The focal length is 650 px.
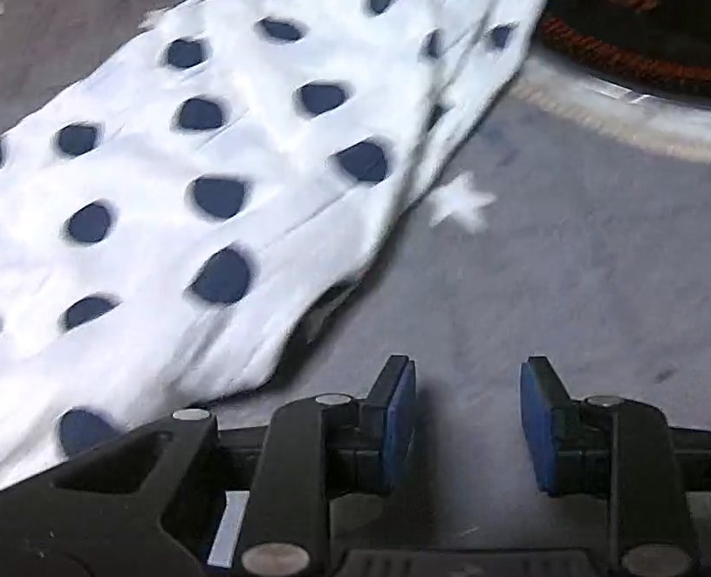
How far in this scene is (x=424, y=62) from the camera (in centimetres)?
23.9

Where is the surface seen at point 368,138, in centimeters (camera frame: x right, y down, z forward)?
(0.4, -5.4, 23.1)

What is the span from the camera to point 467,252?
8.44 inches

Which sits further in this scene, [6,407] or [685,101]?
[685,101]

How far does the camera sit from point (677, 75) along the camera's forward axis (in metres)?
0.247

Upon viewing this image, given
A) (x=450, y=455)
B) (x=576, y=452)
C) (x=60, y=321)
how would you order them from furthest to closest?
(x=60, y=321) → (x=450, y=455) → (x=576, y=452)

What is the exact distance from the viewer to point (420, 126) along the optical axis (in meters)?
0.229

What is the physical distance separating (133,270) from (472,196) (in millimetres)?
122

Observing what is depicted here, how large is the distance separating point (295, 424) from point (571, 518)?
0.352ft

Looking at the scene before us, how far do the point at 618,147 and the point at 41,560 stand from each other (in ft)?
0.759

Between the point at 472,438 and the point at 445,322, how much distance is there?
1.53 inches

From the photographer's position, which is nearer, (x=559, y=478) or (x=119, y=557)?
(x=119, y=557)

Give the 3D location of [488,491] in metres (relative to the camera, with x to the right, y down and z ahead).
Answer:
(0.036, 0.058, 0.174)

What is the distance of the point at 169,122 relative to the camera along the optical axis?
248 mm

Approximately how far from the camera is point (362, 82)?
0.247 meters

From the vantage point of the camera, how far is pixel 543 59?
25.9 centimetres

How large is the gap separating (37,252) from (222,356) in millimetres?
97

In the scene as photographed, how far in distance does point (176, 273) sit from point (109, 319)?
0.092ft

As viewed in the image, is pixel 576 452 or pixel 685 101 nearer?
pixel 576 452

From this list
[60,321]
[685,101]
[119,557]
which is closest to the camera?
[119,557]

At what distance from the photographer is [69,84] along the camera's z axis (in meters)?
0.296

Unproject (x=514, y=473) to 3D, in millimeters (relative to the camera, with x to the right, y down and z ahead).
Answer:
(43, 54, 176)

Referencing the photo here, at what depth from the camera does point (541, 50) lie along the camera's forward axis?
263mm
